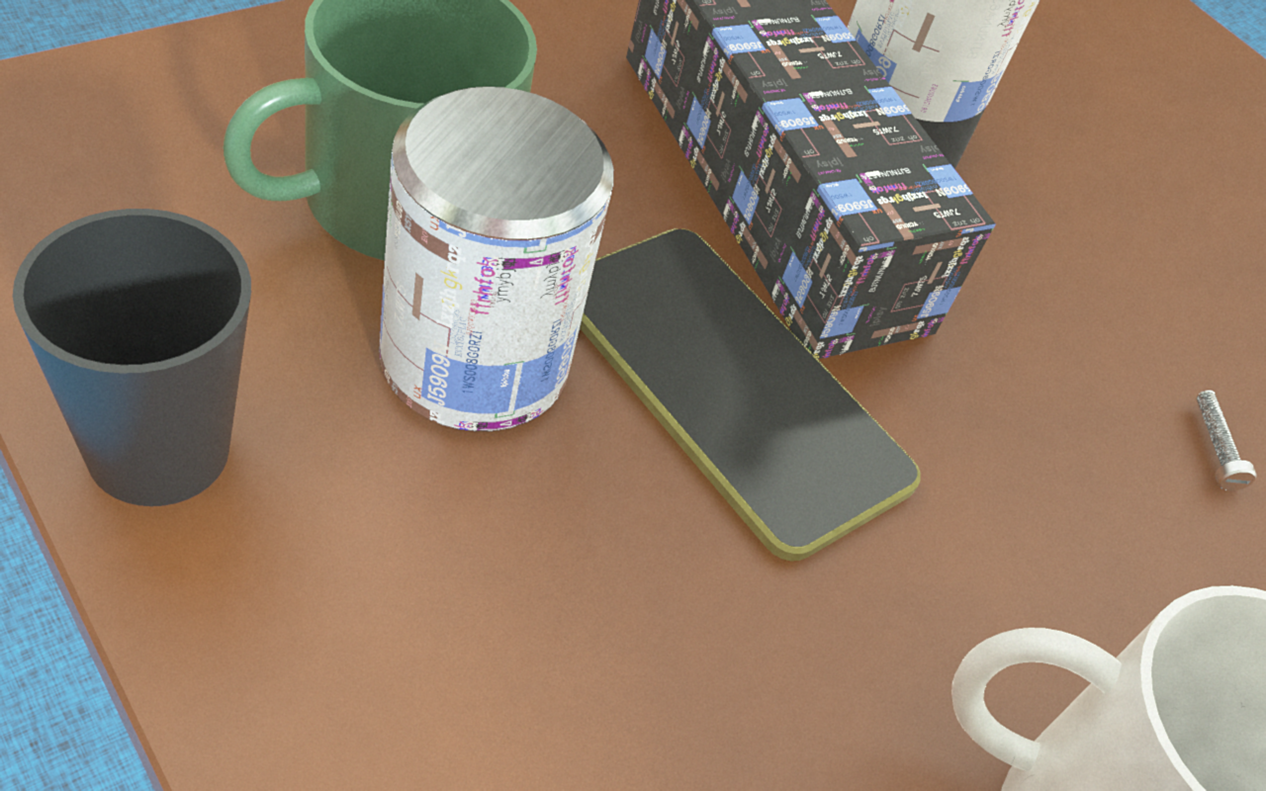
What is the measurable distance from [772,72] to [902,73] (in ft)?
0.233

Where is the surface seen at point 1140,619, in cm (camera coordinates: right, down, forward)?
(19.4, 8.6, 50.5)

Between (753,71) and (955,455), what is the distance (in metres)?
0.183

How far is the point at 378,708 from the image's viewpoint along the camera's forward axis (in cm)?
42.5

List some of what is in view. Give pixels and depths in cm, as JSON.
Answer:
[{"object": "phone", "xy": [743, 395], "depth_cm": 52.7}, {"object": "box", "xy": [812, 166], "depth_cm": 53.0}]

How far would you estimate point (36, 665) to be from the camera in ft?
3.941

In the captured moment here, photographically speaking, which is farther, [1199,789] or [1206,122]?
[1206,122]

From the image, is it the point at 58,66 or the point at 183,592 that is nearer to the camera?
the point at 183,592

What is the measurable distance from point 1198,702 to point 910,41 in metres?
0.305

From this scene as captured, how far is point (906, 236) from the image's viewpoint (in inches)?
20.21

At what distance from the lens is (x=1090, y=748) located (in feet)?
1.270

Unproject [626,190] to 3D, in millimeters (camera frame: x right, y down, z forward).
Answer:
(-3, -94, 603)

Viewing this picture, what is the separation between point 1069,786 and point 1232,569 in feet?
0.587

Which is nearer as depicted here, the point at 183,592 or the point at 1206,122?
the point at 183,592

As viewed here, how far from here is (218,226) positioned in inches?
21.35

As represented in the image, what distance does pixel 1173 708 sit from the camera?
44.4 cm

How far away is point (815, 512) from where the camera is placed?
49.7cm

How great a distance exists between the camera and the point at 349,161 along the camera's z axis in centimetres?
51.4
